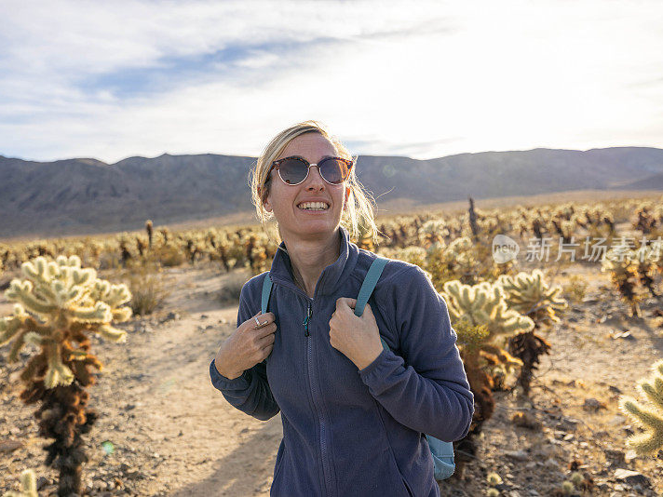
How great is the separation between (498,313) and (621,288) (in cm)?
705

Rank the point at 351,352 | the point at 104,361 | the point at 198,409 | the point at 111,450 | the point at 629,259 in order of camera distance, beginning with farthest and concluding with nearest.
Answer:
the point at 629,259
the point at 104,361
the point at 198,409
the point at 111,450
the point at 351,352

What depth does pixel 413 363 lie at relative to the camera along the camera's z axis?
57.4 inches

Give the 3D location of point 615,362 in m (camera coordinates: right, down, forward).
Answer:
(4.90, 1.96, 7.47)

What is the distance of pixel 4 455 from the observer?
15.9 ft

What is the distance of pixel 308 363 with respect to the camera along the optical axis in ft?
4.97

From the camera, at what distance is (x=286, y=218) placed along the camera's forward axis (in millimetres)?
1648

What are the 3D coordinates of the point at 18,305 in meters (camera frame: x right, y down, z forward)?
(-2.93, 0.53, 3.97)

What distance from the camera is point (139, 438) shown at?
5.25 metres

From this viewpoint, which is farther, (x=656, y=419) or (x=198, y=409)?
(x=198, y=409)

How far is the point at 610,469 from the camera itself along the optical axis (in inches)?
173

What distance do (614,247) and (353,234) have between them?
45.9 ft

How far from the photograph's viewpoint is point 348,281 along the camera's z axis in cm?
155

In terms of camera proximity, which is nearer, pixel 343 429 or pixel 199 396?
pixel 343 429

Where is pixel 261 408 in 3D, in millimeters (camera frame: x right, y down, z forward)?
(-309, 702, 1886)

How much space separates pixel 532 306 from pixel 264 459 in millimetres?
4183

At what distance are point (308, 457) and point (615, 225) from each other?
1091 inches

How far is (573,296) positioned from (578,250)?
302 inches

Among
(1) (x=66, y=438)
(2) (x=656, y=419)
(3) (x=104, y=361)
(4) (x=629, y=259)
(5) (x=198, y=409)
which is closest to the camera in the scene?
(2) (x=656, y=419)

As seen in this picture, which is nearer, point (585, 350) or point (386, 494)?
point (386, 494)

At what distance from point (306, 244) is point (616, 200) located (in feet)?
180

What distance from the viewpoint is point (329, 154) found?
1.67 m

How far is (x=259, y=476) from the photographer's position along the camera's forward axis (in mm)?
4510
